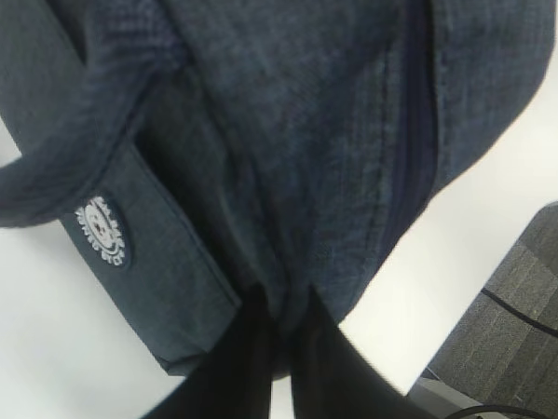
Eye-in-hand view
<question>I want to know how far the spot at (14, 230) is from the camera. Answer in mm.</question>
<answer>220 mm.</answer>
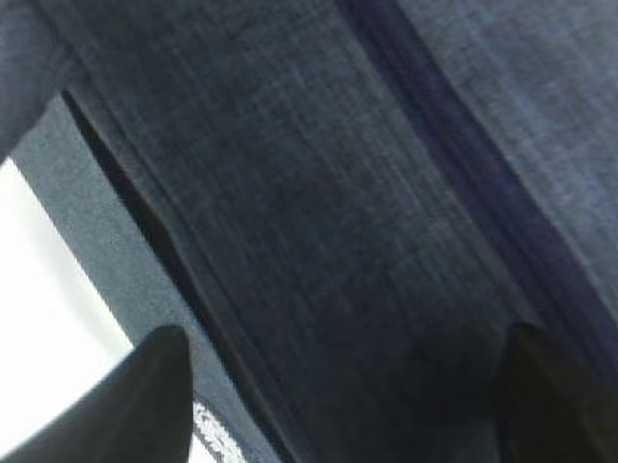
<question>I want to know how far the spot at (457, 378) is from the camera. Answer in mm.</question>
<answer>119 mm.</answer>
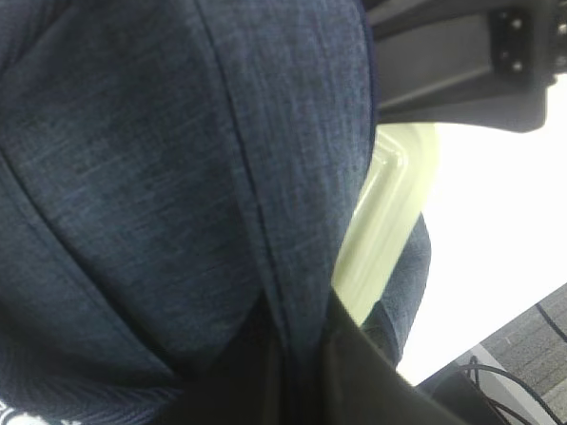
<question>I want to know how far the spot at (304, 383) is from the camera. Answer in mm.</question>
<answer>86 mm.</answer>
